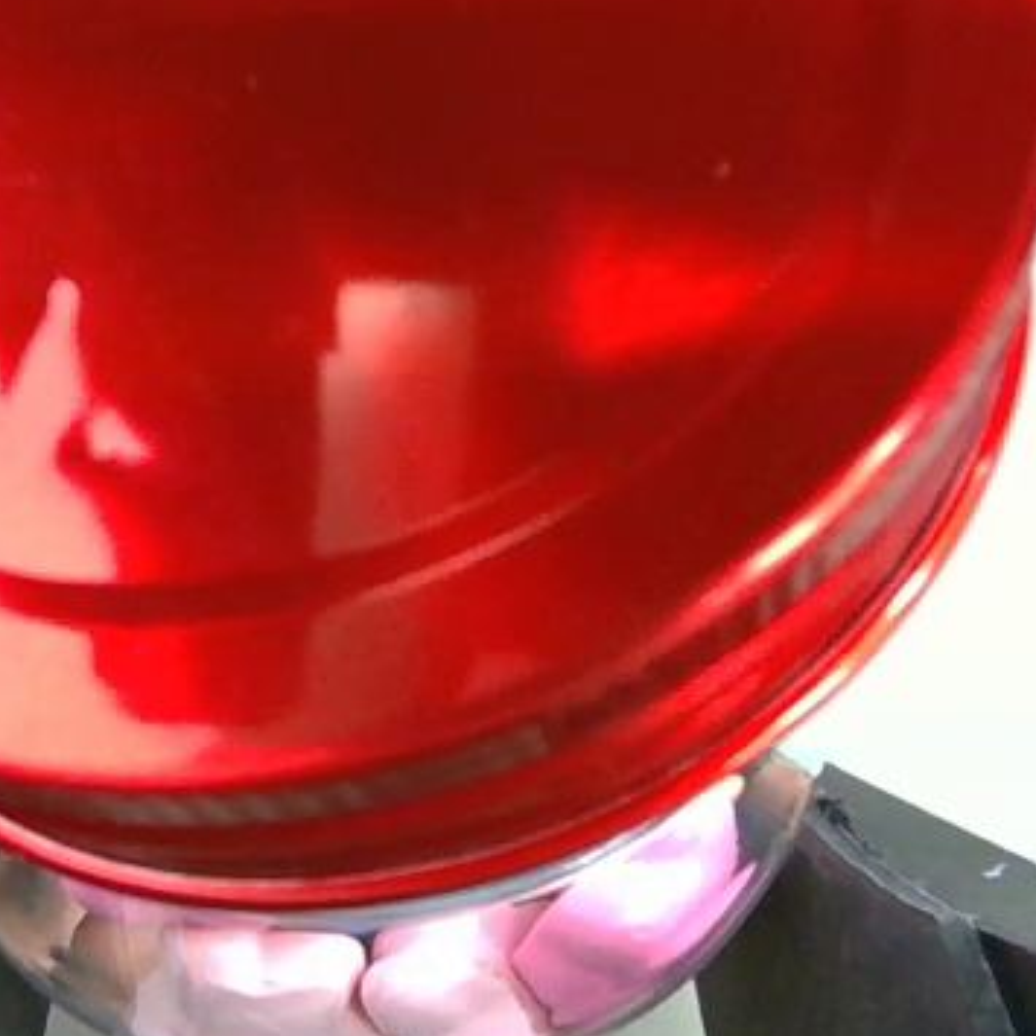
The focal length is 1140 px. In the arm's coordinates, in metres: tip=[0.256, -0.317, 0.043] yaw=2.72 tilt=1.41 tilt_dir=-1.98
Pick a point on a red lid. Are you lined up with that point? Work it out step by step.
Red lid: pixel (322, 377)
Spot straight below the gripper: (372, 708)
Gap right in the image ≈ 0.008 m, ignoring height (the point only appears left of the landing spot because of the viewpoint)
Gap up in the image ≈ -0.027 m, ignoring height (the point only appears above the landing spot because of the viewpoint)
Image right, in the arm's axes = (cos(yaw), sin(yaw)) = (cos(2.72), sin(2.72)) = (-0.912, 0.409)
Image up, in the arm's axes = (-sin(yaw), cos(yaw)) = (-0.409, -0.912)
Move = gap right * image right + gap up * image up = 0.008 * (-0.912, 0.409) + (-0.027) * (-0.409, -0.912) = (0.004, 0.028) m
Target = tip + move = (0.256, -0.317) + (0.004, 0.028) = (0.260, -0.289) m
Distance to move = sqrt(0.004^2 + 0.028^2) = 0.028 m
Lined up (within 0.02 m)? 0.028 >= 0.02, so no
